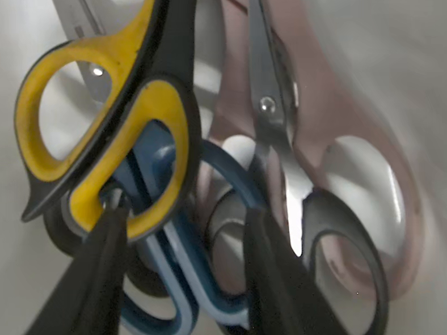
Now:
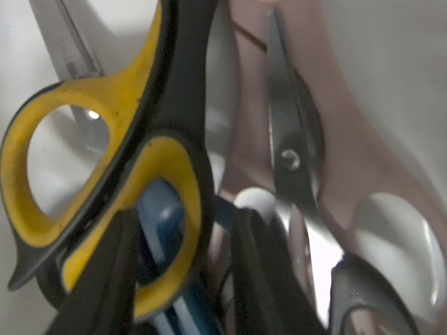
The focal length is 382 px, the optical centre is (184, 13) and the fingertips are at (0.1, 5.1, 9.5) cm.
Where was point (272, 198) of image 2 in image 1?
[253, 144]
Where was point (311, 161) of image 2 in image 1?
[286, 110]
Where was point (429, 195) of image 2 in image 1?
[387, 137]
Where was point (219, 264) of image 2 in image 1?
[208, 201]
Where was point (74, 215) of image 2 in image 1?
[80, 152]
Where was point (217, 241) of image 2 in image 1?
[205, 179]
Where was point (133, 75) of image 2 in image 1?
[132, 31]
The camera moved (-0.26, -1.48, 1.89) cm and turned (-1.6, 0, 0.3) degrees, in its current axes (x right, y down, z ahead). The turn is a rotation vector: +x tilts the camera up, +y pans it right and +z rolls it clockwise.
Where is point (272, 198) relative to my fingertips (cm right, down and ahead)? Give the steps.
In image 1: (253, 144)
Lens distortion: small
Corrected for the turn = (253, 144) rotated by (1.6, 0, -0.3) degrees = (253, 132)
Parallax in y = 132 - 198 = -66 px
Pixels from centre = 132 - 13 = 119 px
Depth = (focal length * move down - pixels from centre * move ahead) / parallax = (382 * (-1.48) - 119 * 1.89) / (-66) = (-565.36 - 224.91) / (-66) = -790.27 / (-66) = 12.0 cm
Right of the camera ≈ 2.8 cm
Down from the camera ≈ 5.4 cm
From the fingertips = (right, down, depth) - fingertips = (2.8, 5.4, 12.0) - (0.1, 5.1, 9.5) = (2.7, 0.3, 2.5) cm
Would closing now pinch that exact spot? no
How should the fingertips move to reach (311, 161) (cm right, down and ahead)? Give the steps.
In image 1: (286, 110)
Lens distortion: small
Corrected for the turn = (286, 110) rotated by (1.6, 0, -0.3) degrees = (286, 98)
Parallax in y = 98 - 161 = -63 px
Pixels from centre = 98 - 13 = 85 px
Depth = (focal length * move down - pixels from centre * move ahead) / parallax = (382 * (-1.48) - 85 * 1.89) / (-63) = (-565.36 - 160.65) / (-63) = -726.01 / (-63) = 11.5 cm
Right of the camera ≈ 3.8 cm
Down from the camera ≈ 4.2 cm
From the fingertips = (right, down, depth) - fingertips = (3.8, 4.2, 11.5) - (0.1, 5.1, 9.5) = (3.7, -0.9, 2.0) cm
Would closing now pinch that exact spot? no
